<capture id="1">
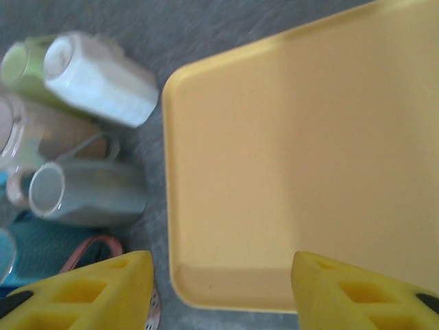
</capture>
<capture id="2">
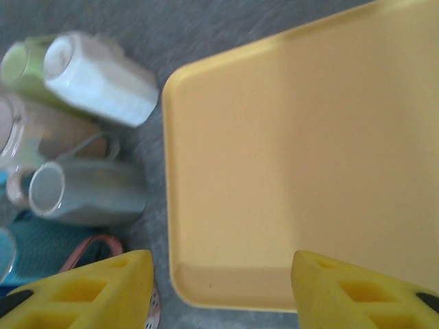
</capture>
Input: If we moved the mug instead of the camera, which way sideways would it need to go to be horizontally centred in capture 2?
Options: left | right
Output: right
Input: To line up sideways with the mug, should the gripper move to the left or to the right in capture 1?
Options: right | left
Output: left
